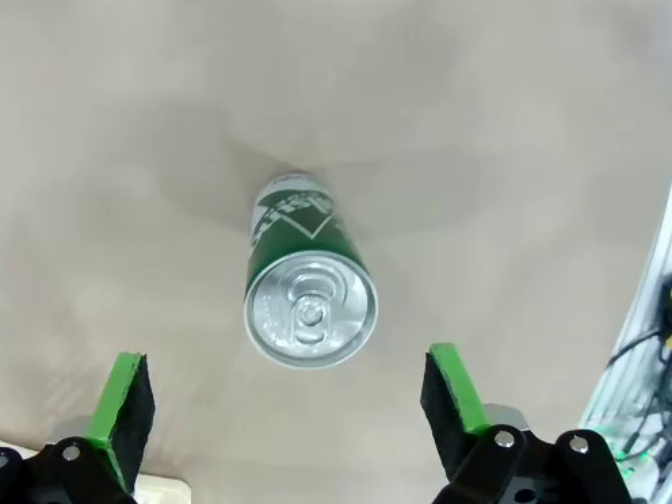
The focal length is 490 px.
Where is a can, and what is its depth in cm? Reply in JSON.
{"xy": [309, 293], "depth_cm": 18.6}
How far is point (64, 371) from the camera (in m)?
0.343
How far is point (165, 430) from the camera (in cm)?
36.4
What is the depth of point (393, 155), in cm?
29.8
